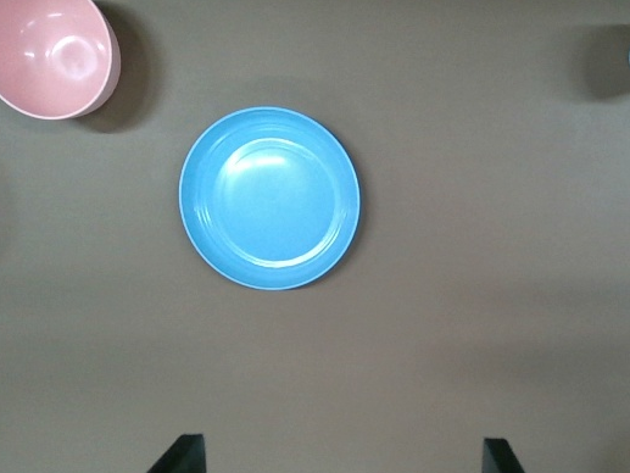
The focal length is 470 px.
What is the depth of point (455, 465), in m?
0.597
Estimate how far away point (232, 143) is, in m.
0.522
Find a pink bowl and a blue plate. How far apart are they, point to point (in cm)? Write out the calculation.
Pink bowl: at (53, 49), depth ~ 50.3 cm
Blue plate: at (269, 193), depth ~ 53.6 cm
Difference in the image plane ~ 27.2 cm
Depth difference = 53.6 - 50.3 = 3.3 cm
Total distance = sqrt(difference in the image plane**2 + depth difference**2) = sqrt(27.2**2 + 3.3**2) = 27.4 cm
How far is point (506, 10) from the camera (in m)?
0.502
